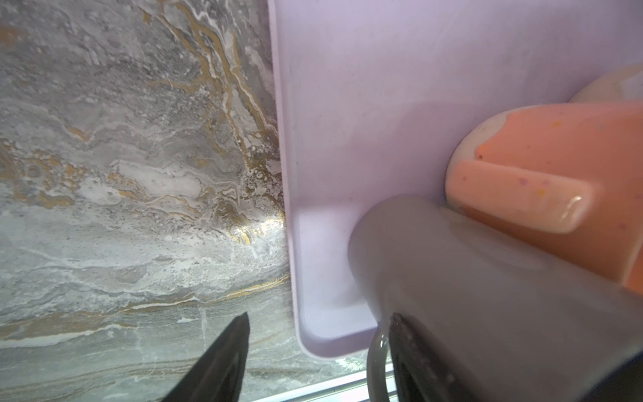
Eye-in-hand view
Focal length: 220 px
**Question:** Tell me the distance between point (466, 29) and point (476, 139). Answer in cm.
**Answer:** 6.1 cm.

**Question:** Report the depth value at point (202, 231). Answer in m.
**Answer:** 0.135 m.

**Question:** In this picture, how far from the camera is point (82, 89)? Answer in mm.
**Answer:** 102 mm.

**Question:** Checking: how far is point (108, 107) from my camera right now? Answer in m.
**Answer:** 0.106 m.

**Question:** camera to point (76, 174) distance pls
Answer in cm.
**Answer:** 11.1 cm.

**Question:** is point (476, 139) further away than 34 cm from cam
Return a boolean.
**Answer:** False

